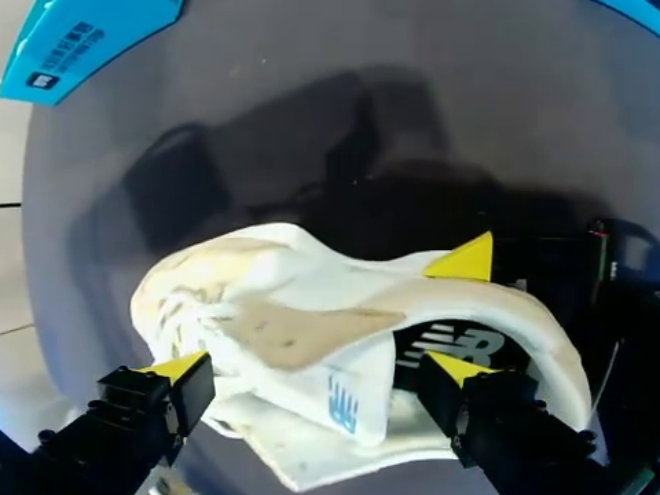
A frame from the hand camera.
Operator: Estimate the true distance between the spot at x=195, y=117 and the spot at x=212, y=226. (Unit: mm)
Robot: Around 98 millimeters, point to point.
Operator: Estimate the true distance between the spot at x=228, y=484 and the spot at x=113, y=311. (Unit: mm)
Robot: Around 267 millimeters, point to point.
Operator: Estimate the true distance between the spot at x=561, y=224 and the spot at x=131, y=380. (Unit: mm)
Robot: Around 240 millimeters, point to point.
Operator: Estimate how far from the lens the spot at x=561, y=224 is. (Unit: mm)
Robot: Maybe 151 millimeters.
